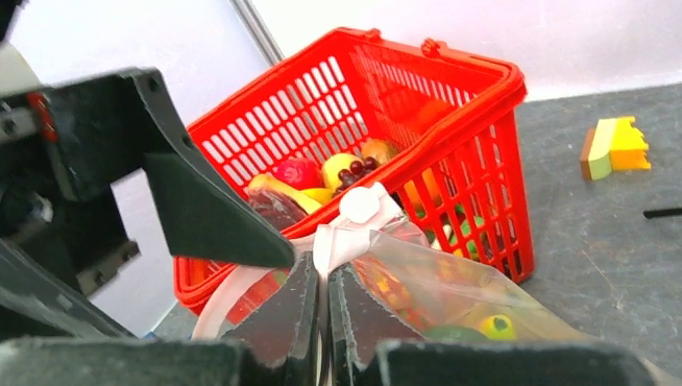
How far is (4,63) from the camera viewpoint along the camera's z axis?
0.181 metres

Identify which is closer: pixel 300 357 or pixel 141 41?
pixel 300 357

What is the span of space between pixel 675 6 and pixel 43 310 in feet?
2.418

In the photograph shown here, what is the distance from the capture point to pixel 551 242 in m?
0.513

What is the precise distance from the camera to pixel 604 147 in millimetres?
541

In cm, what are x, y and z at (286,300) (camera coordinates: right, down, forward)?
(-1.2, 2.4, 9.9)

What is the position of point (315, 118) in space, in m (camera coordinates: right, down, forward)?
(-0.042, -0.122, 0.744)

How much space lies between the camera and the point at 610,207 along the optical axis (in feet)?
1.679

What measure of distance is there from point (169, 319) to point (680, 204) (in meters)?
0.741

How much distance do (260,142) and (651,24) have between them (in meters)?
0.571

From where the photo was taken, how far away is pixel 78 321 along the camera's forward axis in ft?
0.443

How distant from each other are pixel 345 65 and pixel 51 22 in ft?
1.568

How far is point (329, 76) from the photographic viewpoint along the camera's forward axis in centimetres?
74.5

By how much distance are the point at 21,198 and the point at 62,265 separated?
0.032m

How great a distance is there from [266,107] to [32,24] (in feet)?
1.269

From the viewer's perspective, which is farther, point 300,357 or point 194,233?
point 194,233

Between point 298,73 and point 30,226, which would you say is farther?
point 298,73

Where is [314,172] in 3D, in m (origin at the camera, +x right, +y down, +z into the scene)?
(-0.042, -0.032, 0.712)

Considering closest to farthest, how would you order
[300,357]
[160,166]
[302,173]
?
1. [300,357]
2. [160,166]
3. [302,173]

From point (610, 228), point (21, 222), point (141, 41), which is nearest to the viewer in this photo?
point (21, 222)

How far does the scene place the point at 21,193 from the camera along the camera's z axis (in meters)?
0.183

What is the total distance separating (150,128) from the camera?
0.218m

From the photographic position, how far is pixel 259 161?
0.746 meters
